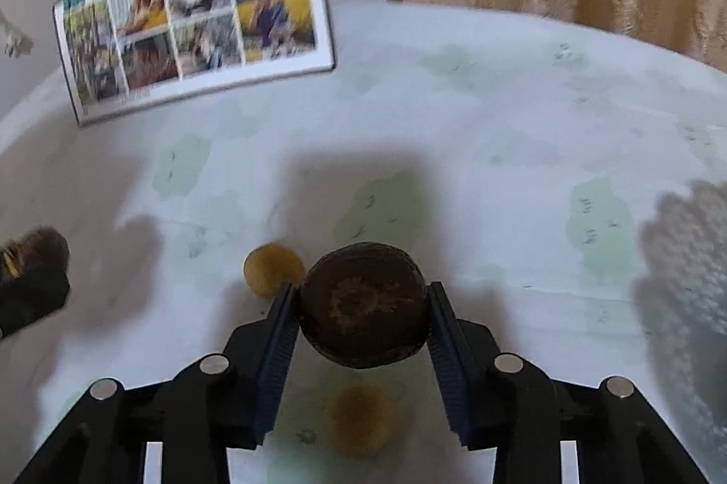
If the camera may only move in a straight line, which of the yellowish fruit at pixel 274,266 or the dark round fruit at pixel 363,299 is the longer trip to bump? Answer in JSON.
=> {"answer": "the yellowish fruit"}
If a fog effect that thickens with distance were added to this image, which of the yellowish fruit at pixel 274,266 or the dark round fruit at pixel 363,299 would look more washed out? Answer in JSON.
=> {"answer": "the yellowish fruit"}
